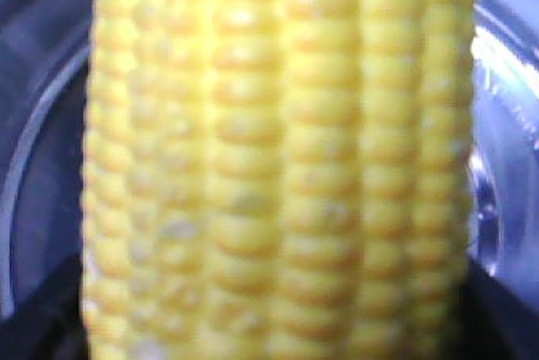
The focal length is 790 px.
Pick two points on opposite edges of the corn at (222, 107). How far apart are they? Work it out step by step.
Physical size ≈ 4.1 cm
Endpoints: (88, 104), (470, 114)
Apparent size = √((470 - 88)² + (114 - 104)²) = 382 px
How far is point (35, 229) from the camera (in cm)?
24.7
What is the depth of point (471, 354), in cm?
8.6
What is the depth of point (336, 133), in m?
0.074
